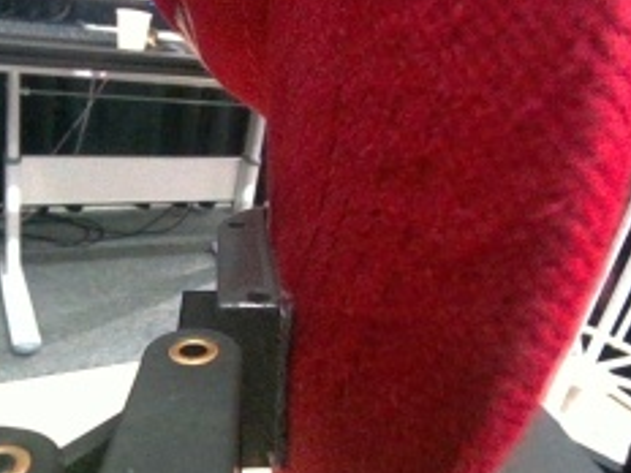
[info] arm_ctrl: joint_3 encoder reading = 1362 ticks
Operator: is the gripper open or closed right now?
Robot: hard to tell from this view
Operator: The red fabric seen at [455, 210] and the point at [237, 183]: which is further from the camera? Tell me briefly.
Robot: The point at [237, 183], by depth.
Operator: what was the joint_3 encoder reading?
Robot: 1362 ticks
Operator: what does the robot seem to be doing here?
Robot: it seems to be handling a piece of soft red material.
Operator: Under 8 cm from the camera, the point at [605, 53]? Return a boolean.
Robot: true
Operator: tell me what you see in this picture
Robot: a big piece of fuzzy red material fills much of the view next to black gripper parts, with a table, a white cup and a grey floor in the background.
